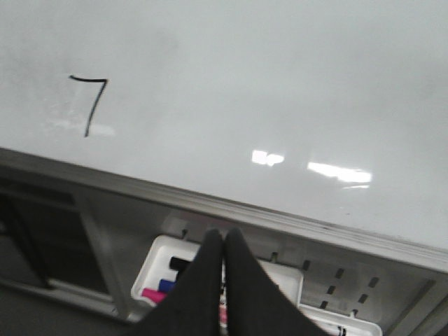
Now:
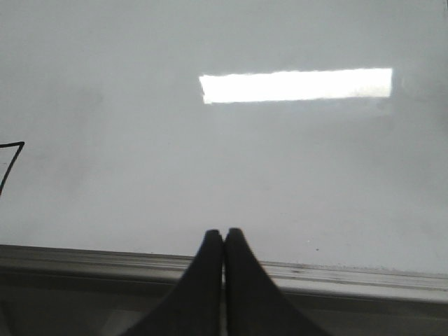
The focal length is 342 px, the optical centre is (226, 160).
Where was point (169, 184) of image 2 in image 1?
[230, 139]
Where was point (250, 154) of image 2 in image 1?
[305, 123]
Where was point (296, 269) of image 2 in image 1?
[326, 226]
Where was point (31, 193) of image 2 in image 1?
[115, 128]
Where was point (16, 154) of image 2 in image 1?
[101, 90]
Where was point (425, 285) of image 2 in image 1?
[429, 257]
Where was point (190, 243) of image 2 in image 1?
[243, 191]
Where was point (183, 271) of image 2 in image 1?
[235, 211]
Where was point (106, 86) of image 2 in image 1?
[179, 34]
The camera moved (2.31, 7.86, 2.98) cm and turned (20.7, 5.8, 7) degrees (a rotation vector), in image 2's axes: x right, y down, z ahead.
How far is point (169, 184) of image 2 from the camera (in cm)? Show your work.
Match in image 1: (230, 139)
Lens distortion: small
Corrected for the turn = (230, 139) rotated by (-20.7, -5.8, -7) degrees = (200, 268)
Disparity in y = 268 − 184 = 84 px
Pixels from centre = 268 − 160 = 108 px
Depth = (focal length × move down − pixels from centre × move ahead) ÷ disparity = (342 × 7.86 − 108 × 2.98) ÷ 84 = (2688.12 − 321.84) ÷ 84 = 2366.28 ÷ 84 = 28.2 cm
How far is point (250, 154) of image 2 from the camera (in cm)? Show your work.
Match in image 1: (305, 123)
Lens distortion: small
Corrected for the turn = (305, 123) rotated by (-20.7, -5.8, -7) degrees = (273, 240)
Disparity in y = 240 − 154 = 86 px
Pixels from centre = 240 − 160 = 80 px
Depth = (focal length × move down − pixels from centre × move ahead) ÷ disparity = (342 × 7.86 − 80 × 2.98) ÷ 86 = (2688.12 − 238.4) ÷ 86 = 2449.72 ÷ 86 = 28.5 cm
